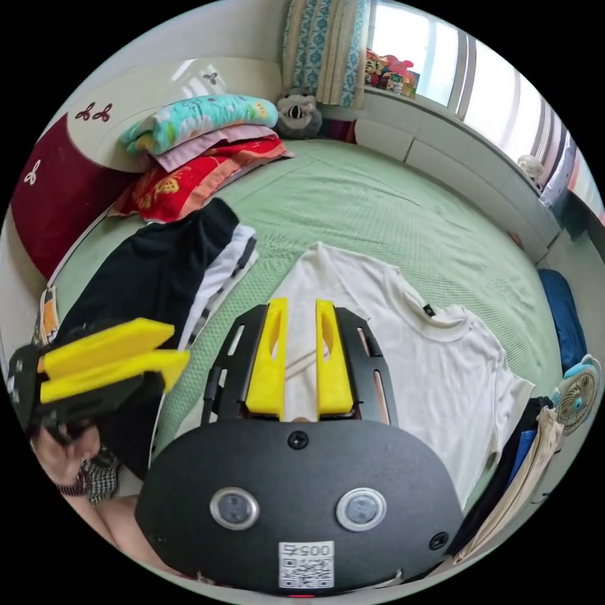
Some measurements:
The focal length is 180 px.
measured depth of the green bed cover at column 378, row 201 ... 0.49m
the surface at column 408, row 213 vs the white t-shirt at column 428, row 378 nearer ... the white t-shirt at column 428, row 378
measured depth of the surface at column 337, row 398 ... 0.06m
the surface at column 198, row 387 distance from viewpoint ... 0.21m
the surface at column 350, row 237 depth (from camera) ... 0.37m
estimated depth of the surface at column 237, row 290 ... 0.28m
